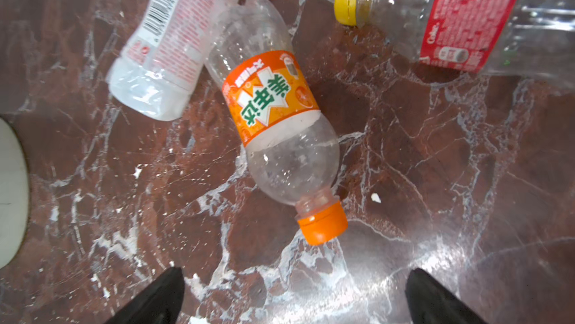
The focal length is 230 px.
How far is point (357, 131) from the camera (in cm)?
17.4
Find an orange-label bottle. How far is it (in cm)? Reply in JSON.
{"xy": [267, 93], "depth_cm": 13.5}
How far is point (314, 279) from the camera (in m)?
0.186
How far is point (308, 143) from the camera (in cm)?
13.6
